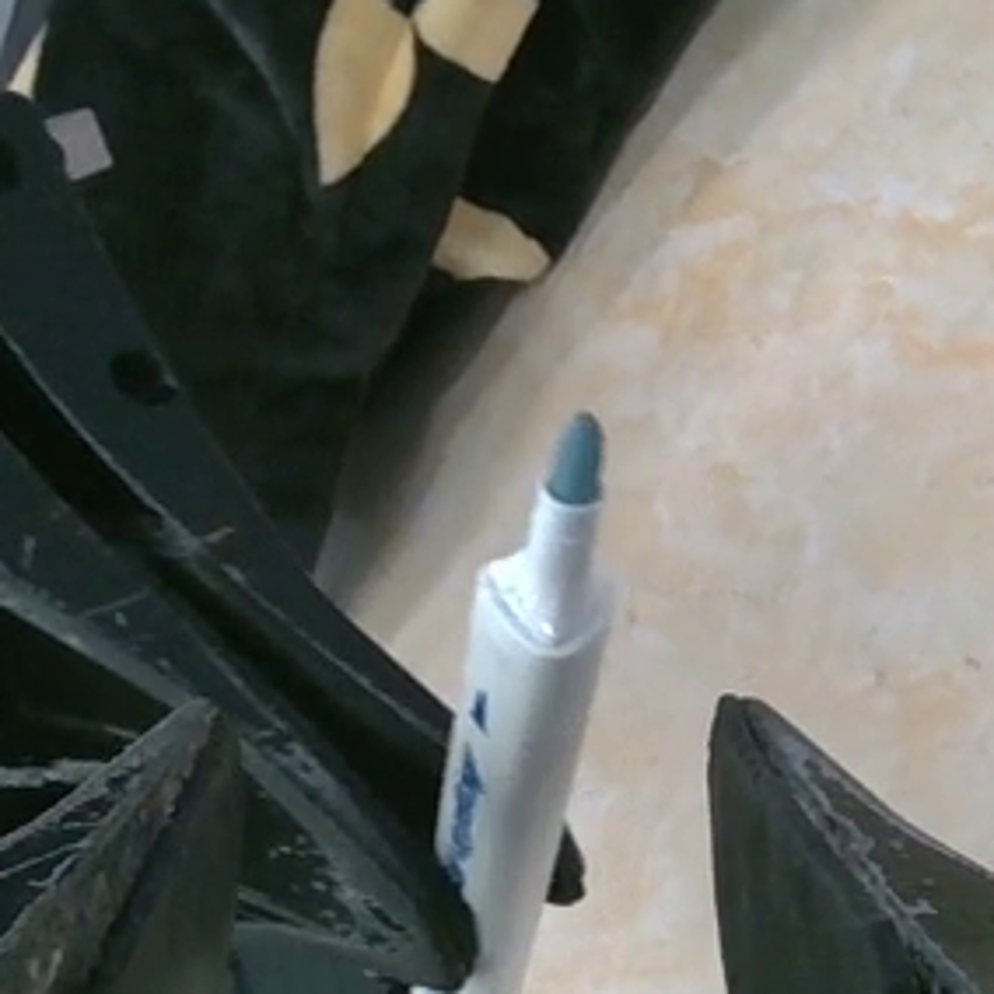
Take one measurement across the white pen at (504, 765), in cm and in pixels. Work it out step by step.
Real size: about 1.2 cm
Endpoints: (448, 756), (572, 777)
Size in pixels = sqrt((572 - 448)^2 + (777 - 756)^2) = 126 px
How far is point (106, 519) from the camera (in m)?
0.183
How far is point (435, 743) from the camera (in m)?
0.167
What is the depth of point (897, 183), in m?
0.461
